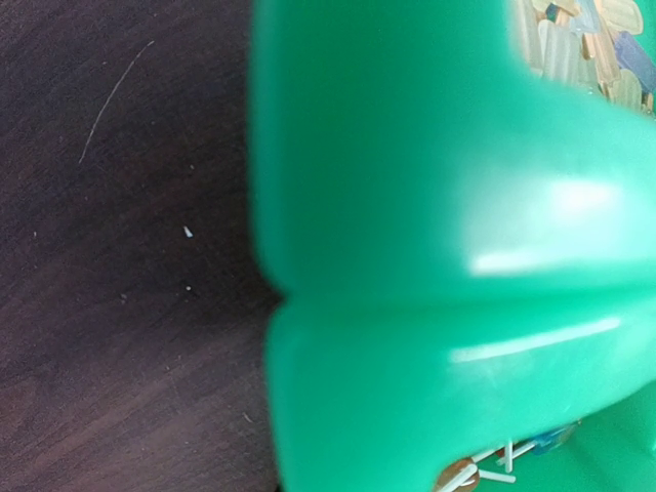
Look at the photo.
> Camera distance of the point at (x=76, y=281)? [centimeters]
Approximately 11.3 centimeters.
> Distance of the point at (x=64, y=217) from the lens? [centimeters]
Approximately 10.8 centimeters.
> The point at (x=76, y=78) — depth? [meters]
Approximately 0.098 meters.
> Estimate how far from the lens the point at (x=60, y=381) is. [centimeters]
Approximately 11.8 centimeters.
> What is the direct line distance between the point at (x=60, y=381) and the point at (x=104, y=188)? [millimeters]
Approximately 94 millimeters.
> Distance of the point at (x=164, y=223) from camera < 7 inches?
Yes.
